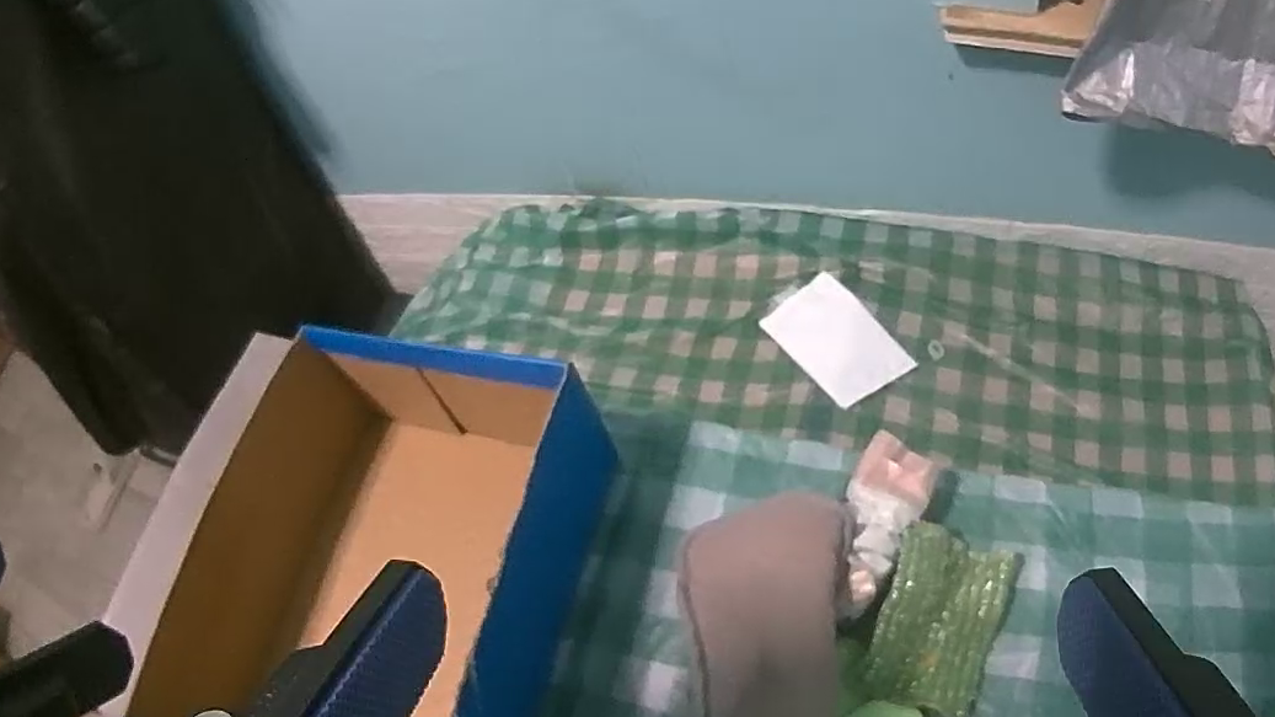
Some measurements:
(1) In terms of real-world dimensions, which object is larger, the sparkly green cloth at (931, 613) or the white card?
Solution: the white card
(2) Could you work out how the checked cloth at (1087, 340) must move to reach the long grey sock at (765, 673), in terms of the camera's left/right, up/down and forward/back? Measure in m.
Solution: left: 0.438 meters, down: 0.186 meters, back: 0.566 meters
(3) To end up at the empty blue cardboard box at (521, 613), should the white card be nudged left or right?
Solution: left
